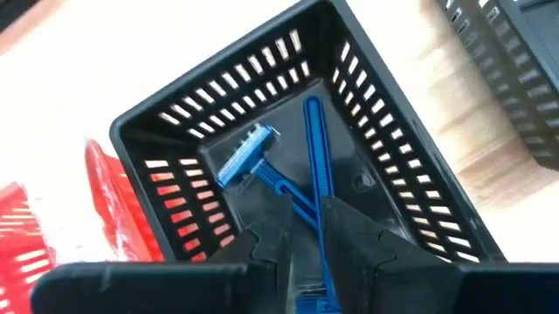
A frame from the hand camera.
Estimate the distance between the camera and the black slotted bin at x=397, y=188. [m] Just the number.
0.135
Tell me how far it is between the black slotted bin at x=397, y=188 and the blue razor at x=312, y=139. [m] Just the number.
0.048
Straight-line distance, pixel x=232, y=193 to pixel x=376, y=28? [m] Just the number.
0.120
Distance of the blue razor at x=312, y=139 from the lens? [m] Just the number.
0.144
